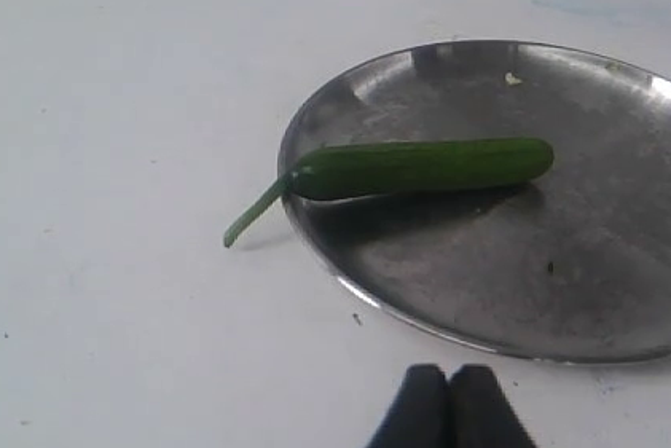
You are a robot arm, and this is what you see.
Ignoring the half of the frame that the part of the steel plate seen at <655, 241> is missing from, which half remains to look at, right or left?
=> right
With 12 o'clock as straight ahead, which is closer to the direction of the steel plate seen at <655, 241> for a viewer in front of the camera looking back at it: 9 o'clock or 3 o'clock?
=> 9 o'clock
